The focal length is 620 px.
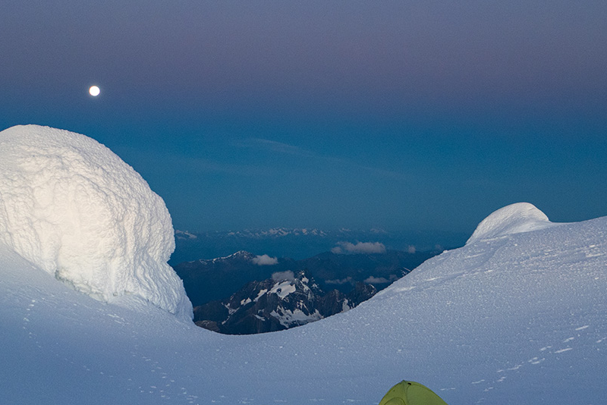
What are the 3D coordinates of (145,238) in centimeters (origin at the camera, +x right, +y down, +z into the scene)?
(-933, 224, 3676)

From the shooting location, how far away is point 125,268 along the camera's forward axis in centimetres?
3459

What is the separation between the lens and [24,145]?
114 feet

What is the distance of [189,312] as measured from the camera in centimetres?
3888

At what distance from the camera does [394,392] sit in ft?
44.5

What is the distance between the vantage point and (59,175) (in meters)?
33.8

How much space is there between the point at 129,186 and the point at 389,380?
71.4ft

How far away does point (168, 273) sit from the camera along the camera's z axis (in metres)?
38.6

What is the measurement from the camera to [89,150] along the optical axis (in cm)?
3662

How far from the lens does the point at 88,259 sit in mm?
33170

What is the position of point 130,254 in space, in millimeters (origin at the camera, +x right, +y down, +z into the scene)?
(-9770, 3033, 35095)

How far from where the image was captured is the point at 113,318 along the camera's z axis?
95.5 ft

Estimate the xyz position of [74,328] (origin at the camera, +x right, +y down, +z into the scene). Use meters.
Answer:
(-9.59, 5.32, 25.94)
